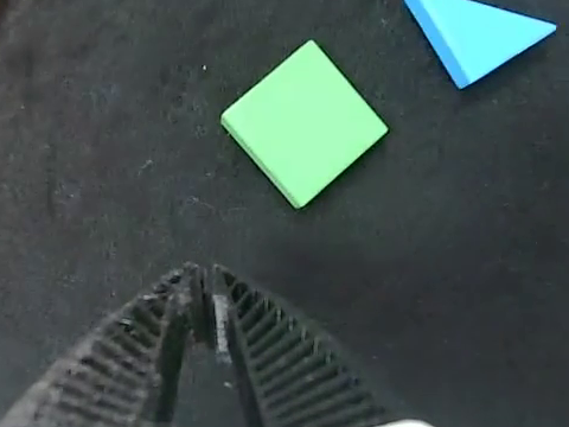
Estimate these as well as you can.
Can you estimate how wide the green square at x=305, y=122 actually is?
3.6 cm
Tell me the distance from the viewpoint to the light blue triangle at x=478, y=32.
16.3 cm
